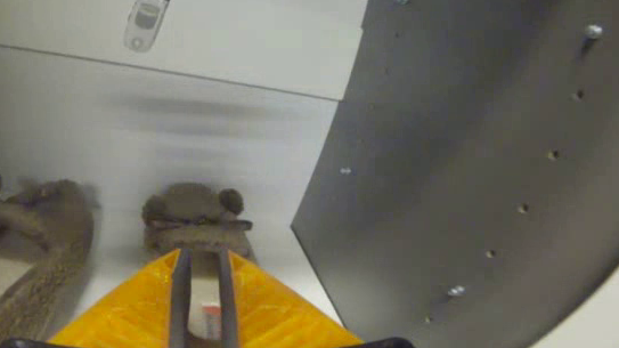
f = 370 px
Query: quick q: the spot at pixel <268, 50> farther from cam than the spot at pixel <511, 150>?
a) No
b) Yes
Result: b
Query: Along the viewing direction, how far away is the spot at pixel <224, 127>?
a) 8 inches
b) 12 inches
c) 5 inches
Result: b
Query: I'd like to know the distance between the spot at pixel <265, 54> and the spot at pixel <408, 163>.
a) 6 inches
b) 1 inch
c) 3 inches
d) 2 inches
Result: a
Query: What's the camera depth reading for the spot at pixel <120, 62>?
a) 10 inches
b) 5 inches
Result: a
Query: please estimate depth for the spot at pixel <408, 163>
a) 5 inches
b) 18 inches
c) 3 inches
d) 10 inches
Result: d
